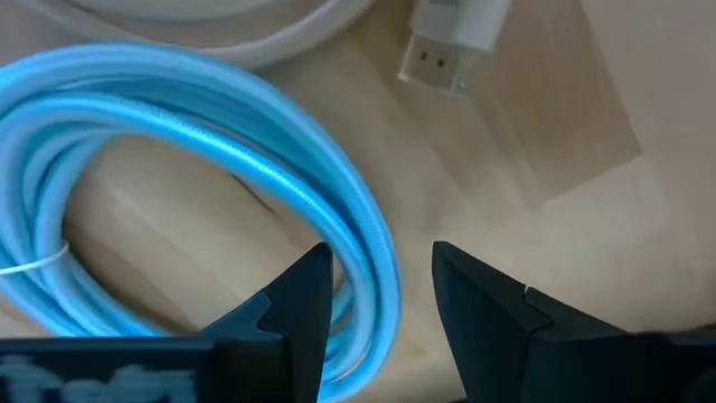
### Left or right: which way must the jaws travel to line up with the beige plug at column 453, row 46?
For the beige plug at column 453, row 46, it's right.

